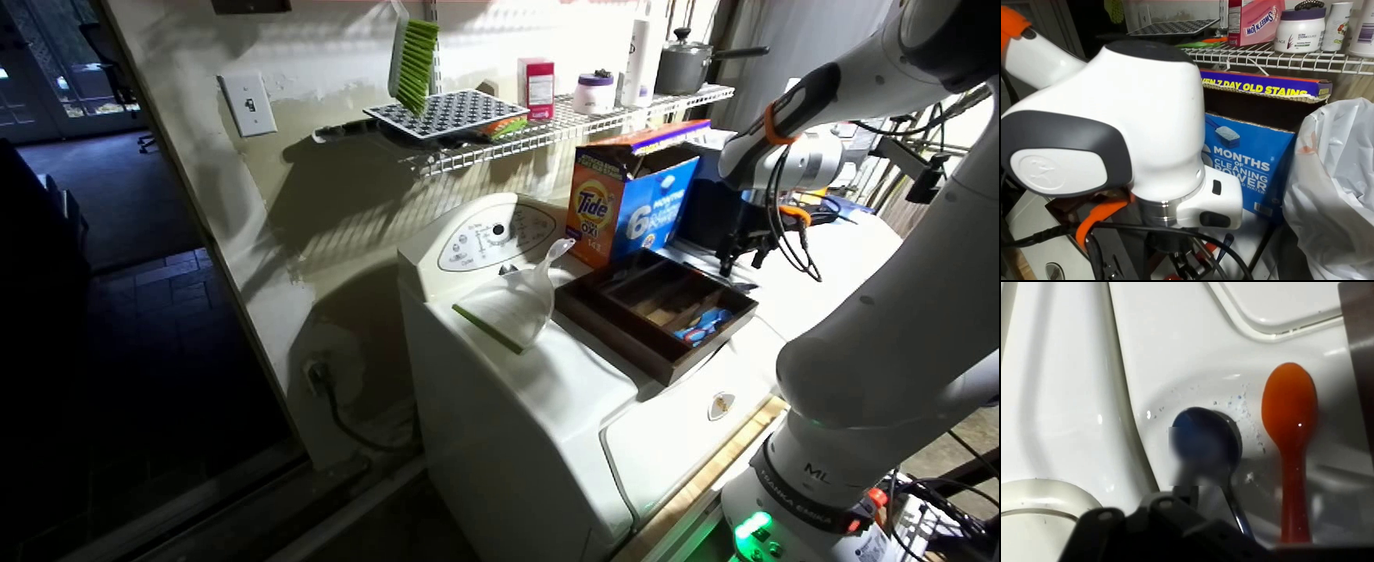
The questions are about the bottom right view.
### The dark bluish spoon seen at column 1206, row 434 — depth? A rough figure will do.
around 0.20m

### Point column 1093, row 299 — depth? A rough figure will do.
around 0.24m

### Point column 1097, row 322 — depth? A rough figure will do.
around 0.24m

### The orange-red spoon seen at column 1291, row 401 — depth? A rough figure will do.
around 0.19m

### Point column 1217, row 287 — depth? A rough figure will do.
around 0.22m

